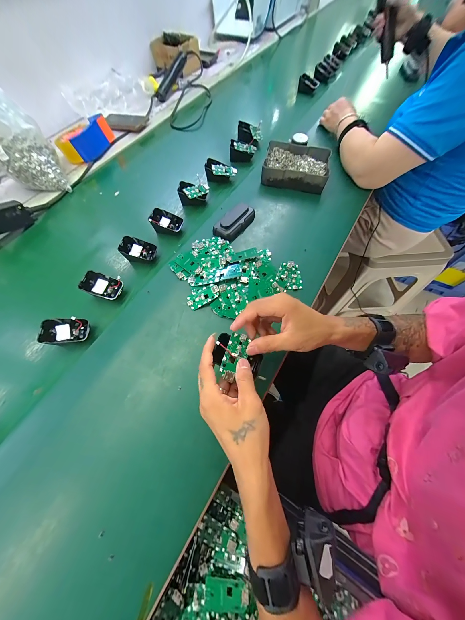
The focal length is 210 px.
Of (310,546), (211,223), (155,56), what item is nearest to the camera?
(310,546)

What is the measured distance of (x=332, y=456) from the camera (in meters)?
0.399

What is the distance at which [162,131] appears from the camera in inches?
27.86

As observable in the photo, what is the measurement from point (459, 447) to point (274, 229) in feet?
1.458

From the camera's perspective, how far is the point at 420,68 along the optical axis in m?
0.805

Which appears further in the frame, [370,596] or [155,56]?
[155,56]

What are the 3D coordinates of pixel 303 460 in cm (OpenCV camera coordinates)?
(15.6, 33.0, 45.4)

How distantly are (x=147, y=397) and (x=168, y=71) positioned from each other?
4.001 feet

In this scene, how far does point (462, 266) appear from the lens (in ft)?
3.341

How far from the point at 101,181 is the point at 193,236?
46.4 centimetres

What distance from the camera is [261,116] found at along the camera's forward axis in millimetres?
1287

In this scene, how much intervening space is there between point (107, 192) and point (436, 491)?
40.83 inches

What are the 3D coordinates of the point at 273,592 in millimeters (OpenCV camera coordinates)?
(37, 258, 189)

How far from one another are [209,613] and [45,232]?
2.797ft

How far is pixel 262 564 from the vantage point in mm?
194

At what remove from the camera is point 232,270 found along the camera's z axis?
40.2 centimetres

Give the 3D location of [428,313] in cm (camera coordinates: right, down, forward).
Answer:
(30.8, 0.6, 32.5)

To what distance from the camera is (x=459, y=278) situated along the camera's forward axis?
1.083 meters

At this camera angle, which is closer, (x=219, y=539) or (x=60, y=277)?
(x=219, y=539)

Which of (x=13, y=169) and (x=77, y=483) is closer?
(x=77, y=483)

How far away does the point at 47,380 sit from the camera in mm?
347

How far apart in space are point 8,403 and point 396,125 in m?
0.922

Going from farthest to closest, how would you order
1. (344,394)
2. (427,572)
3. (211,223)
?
(211,223) → (344,394) → (427,572)
